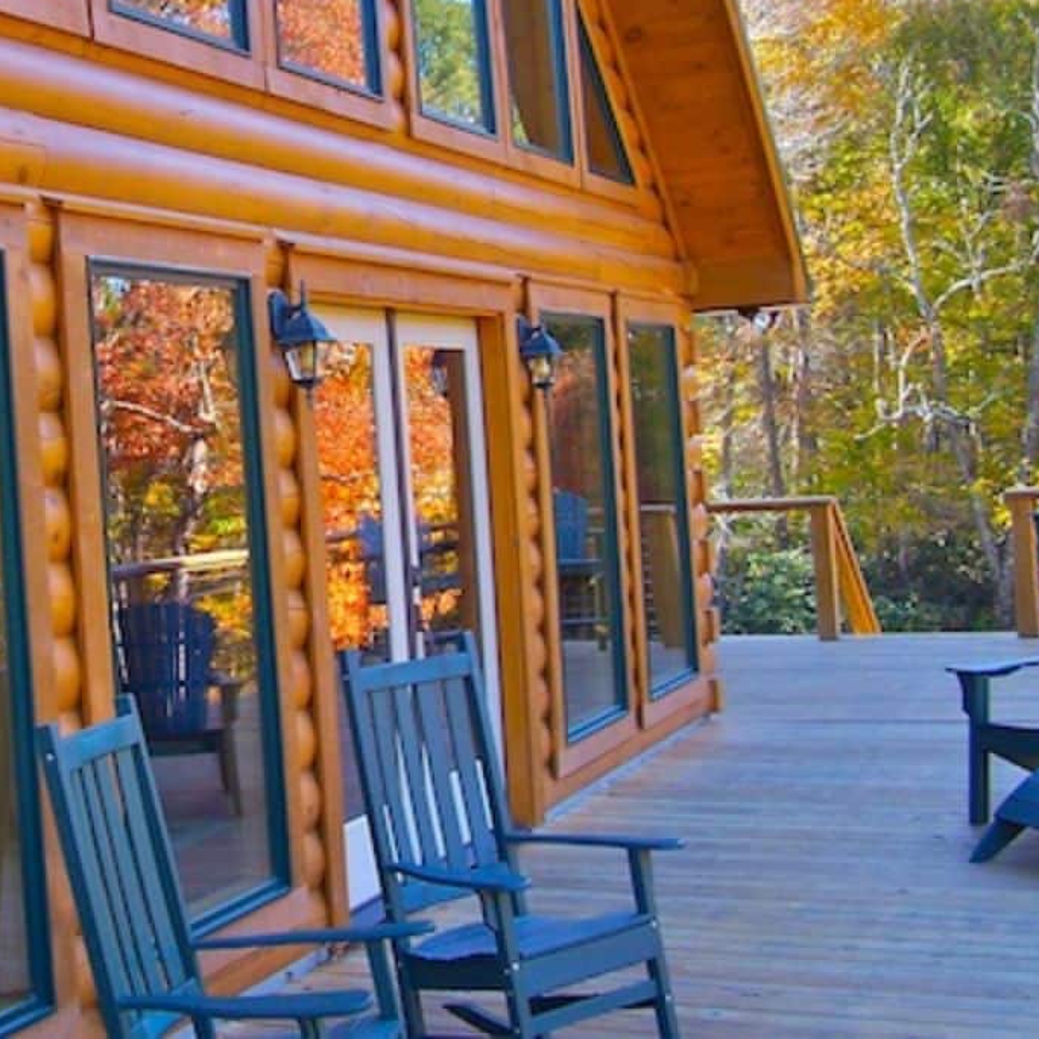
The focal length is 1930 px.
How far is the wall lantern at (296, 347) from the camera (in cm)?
569.1
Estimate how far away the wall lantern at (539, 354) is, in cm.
780.1
